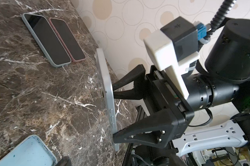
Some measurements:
* **fingertips to the phone at (x=106, y=92) along approach axis:** 4.4 cm.
* **gripper lateral delta to the phone at (x=106, y=92):** Left 1.1 cm.
* **vertical error from the tool axis to the phone at (x=106, y=92), wrist view:** Up 3.1 cm.
